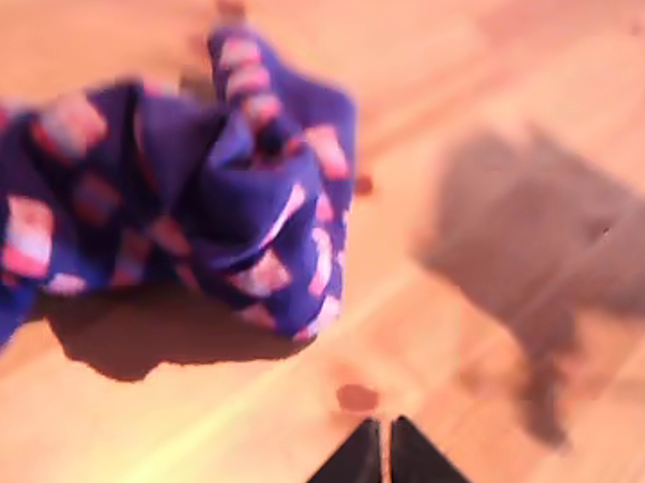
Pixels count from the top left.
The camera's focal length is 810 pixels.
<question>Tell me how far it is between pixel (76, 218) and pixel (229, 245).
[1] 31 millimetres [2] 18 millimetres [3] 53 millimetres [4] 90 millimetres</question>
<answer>3</answer>
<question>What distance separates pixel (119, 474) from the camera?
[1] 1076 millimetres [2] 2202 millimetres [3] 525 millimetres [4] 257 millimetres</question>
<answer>4</answer>
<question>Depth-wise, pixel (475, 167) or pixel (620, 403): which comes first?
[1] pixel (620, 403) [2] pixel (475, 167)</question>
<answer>1</answer>
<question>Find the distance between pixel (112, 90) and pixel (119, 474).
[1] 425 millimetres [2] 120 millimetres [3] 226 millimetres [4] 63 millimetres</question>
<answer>2</answer>
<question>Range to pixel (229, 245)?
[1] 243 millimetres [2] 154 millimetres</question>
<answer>1</answer>
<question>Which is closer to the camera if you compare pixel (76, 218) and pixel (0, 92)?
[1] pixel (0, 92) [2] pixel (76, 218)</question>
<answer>2</answer>
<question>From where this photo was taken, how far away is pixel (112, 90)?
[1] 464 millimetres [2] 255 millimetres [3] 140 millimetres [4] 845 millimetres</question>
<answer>2</answer>
